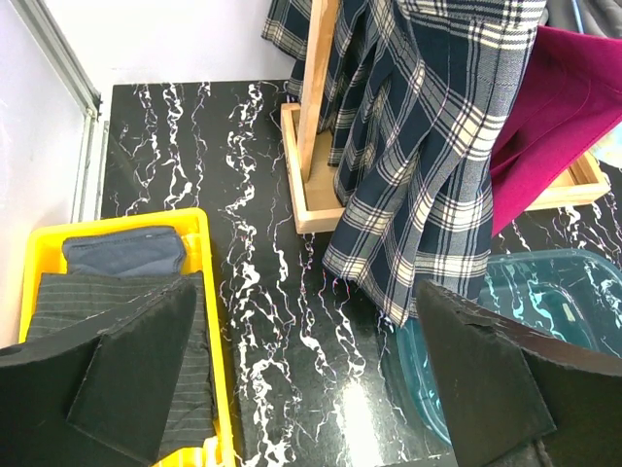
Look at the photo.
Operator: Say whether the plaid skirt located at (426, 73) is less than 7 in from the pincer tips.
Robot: No
